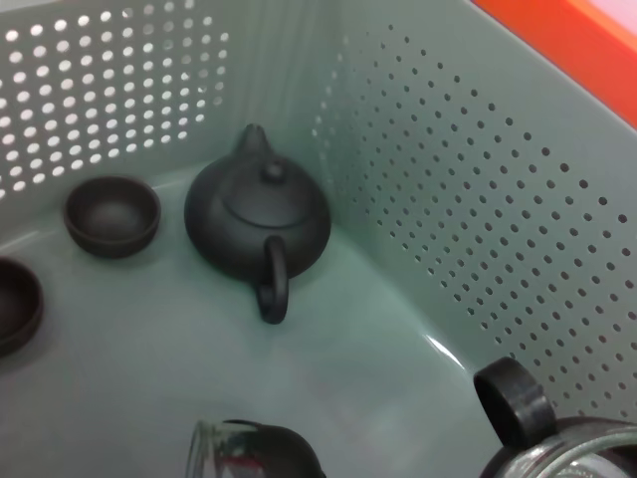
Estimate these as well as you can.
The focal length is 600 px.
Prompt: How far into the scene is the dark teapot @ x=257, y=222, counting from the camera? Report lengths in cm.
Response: Depth: 32.0 centimeters.

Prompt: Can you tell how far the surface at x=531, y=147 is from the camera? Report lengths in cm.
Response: Estimated at 26.0 centimeters.

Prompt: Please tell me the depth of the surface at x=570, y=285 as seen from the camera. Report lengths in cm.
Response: It's 27.7 centimeters away.

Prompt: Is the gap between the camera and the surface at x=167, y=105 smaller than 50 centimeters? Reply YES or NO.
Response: YES

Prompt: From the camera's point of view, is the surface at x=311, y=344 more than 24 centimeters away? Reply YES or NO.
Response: YES

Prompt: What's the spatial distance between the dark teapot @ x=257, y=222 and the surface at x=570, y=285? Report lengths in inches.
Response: About 6.2 inches, straight-line.

